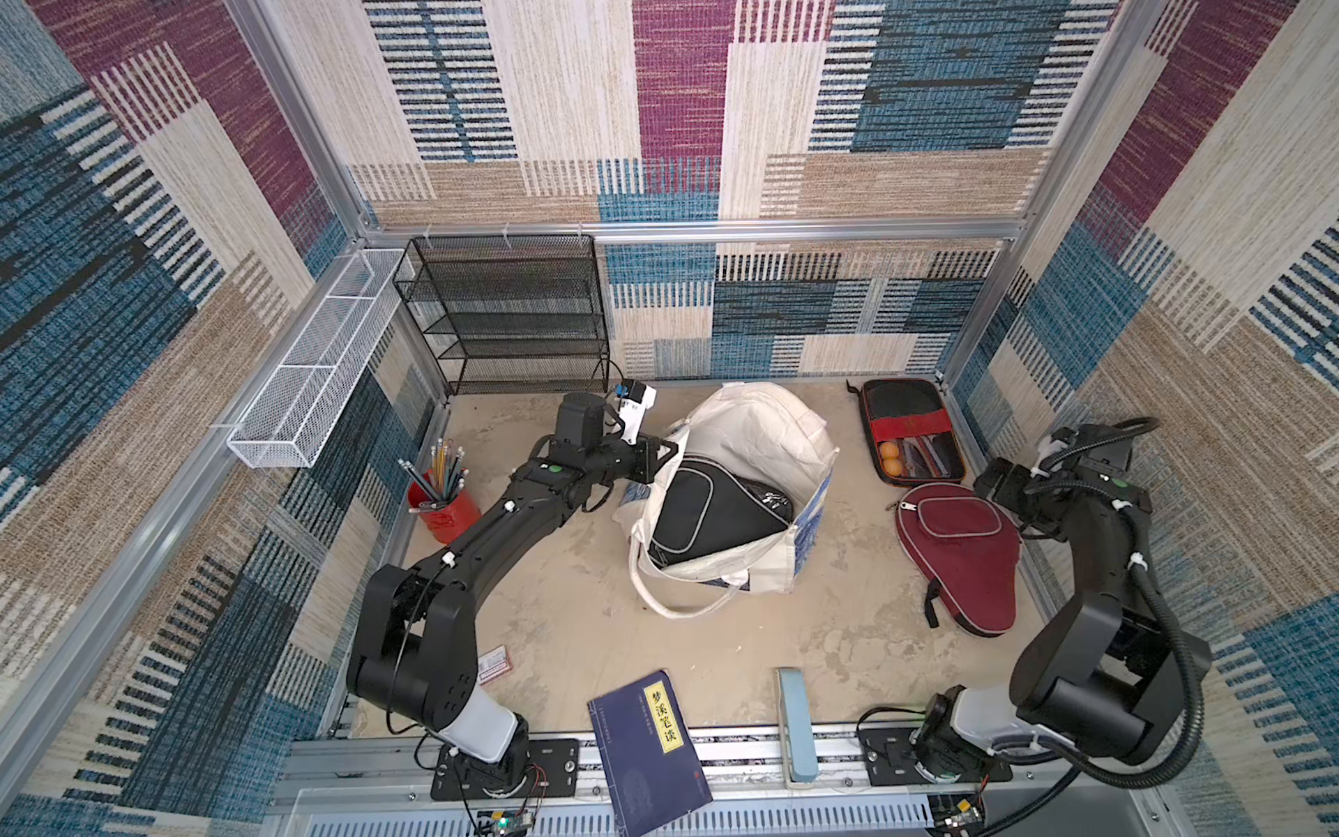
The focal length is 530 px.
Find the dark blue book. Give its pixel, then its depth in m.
(653, 768), 0.741 m
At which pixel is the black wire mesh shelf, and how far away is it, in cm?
(492, 315), 111.3 cm
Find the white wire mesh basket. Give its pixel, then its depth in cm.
(294, 418), 72.0 cm
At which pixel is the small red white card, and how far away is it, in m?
(501, 664), 0.835 m
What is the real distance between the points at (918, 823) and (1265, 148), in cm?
90.7
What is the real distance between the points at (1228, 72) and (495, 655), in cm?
123.6
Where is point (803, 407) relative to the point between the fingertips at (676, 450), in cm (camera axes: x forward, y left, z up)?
0.7, -20.4, 6.8
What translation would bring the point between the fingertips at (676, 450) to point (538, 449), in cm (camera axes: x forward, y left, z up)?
-15.5, 18.1, 0.6
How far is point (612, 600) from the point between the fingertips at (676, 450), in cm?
29.1
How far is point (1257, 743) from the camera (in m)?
0.62
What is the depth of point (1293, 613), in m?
0.57
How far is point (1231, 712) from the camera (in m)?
0.65
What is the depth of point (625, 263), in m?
1.03
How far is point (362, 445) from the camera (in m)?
0.96
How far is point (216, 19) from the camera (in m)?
0.67
